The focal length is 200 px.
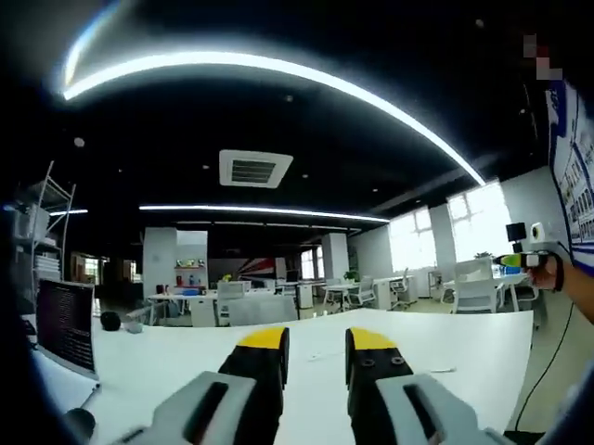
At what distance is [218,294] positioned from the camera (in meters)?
2.677

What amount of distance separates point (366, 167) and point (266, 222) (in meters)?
3.045

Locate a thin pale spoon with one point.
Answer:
(440, 370)

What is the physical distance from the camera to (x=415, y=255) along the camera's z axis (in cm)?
474.1

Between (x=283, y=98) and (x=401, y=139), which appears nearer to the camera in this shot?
(x=283, y=98)

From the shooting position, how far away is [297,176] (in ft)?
9.917

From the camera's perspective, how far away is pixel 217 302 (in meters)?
2.659

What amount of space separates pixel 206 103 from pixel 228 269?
4196 mm

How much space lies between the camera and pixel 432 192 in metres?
3.667

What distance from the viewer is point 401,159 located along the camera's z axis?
2.696 meters

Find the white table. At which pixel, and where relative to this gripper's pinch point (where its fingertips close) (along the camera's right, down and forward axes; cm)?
(187, 357), offset (-42.5, 34.9, 35.3)

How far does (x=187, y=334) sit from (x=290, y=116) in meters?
2.097

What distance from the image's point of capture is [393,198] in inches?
166.59

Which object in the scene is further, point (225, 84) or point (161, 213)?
point (161, 213)

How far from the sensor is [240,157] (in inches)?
82.51

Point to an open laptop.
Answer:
[65, 323]

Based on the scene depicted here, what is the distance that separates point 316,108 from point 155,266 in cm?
507.7

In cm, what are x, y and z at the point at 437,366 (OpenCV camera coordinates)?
(31.6, 32.0, 34.3)

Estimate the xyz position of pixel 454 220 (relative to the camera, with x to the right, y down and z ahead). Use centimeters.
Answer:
(330.8, -46.9, 369.2)
